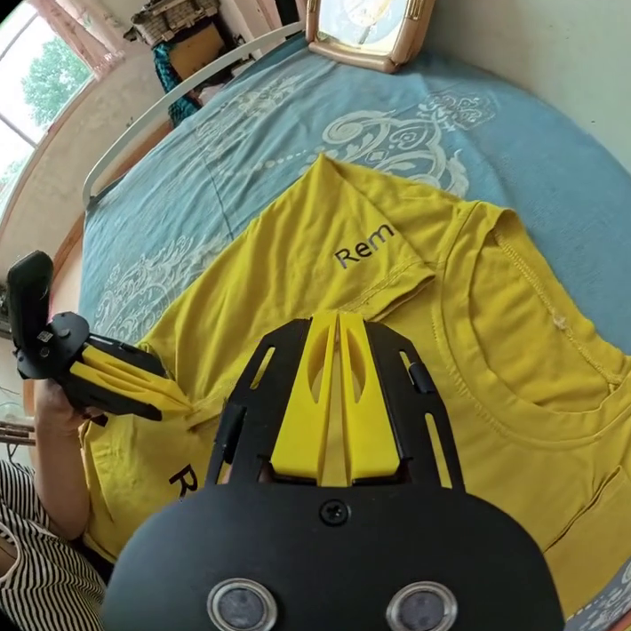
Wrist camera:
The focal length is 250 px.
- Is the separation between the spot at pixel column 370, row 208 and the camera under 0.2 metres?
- No
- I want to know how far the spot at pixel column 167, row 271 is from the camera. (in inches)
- 14.2 inches
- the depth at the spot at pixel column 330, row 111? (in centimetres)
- 35.3 centimetres
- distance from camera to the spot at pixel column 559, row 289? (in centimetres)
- 16.9 centimetres
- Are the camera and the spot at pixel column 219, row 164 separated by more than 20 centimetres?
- Yes
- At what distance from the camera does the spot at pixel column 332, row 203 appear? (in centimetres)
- 27.4 centimetres
